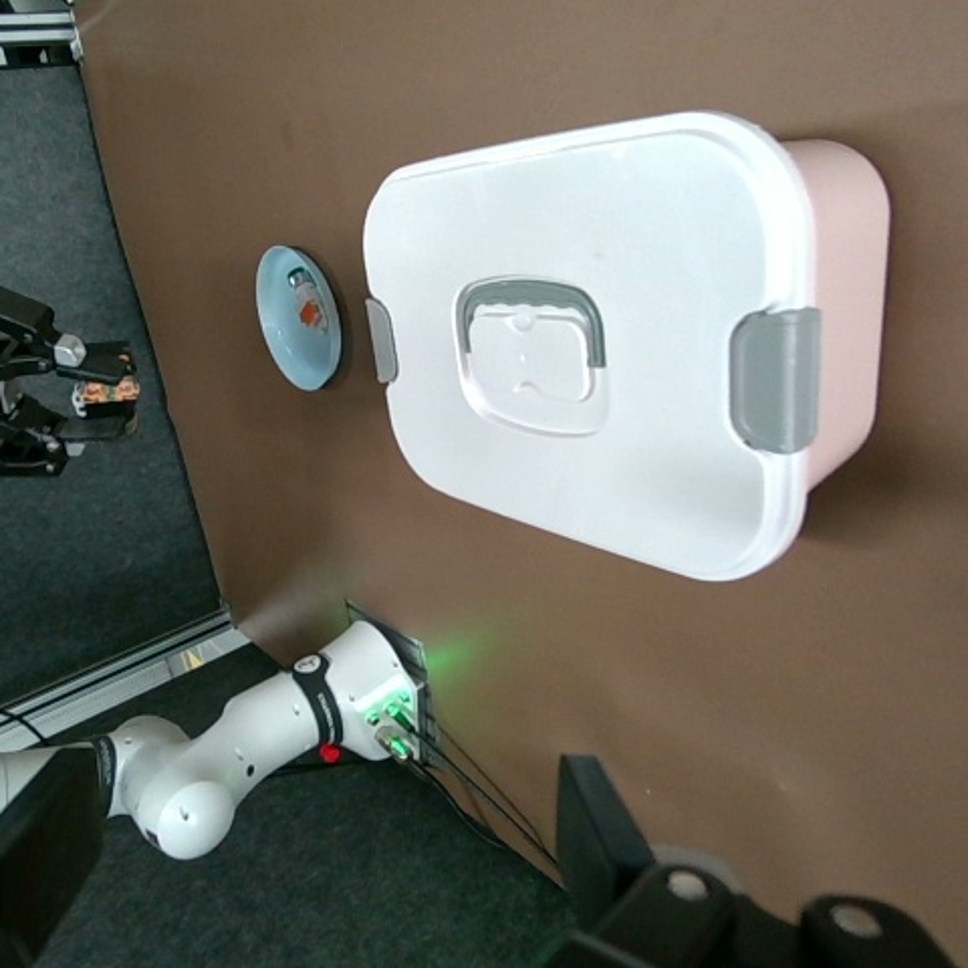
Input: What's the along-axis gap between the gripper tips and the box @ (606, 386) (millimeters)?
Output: About 281 mm, forward only.
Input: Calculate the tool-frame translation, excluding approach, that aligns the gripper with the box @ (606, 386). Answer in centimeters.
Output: It's 13.5 cm to the right and 8.4 cm up in the gripper's frame.
